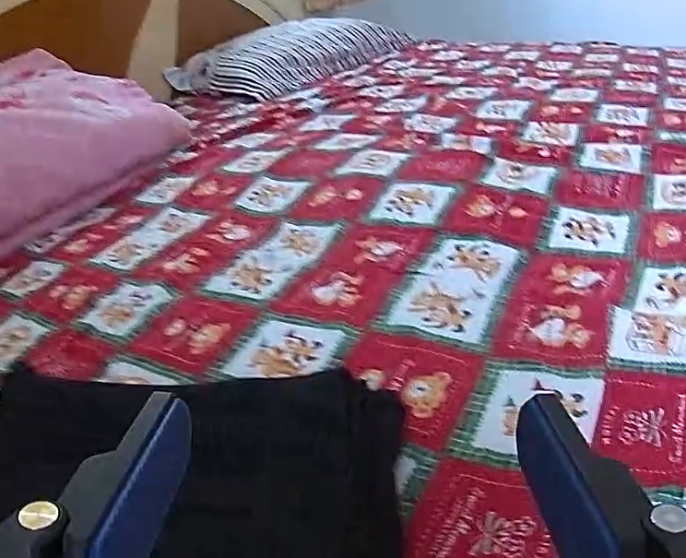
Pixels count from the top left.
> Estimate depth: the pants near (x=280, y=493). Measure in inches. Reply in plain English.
It's about 11.7 in away.
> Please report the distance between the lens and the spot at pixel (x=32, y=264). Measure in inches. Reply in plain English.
25.6 in from the camera.
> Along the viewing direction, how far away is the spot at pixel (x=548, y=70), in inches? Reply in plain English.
It's about 41.6 in away.
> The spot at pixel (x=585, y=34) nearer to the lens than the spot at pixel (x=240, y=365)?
Nope
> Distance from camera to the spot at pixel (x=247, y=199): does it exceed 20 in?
Yep
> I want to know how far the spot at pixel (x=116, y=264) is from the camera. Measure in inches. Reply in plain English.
The spot at pixel (x=116, y=264) sits about 24.1 in away.
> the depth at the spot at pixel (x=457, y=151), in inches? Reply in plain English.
Maybe 27.4 in.
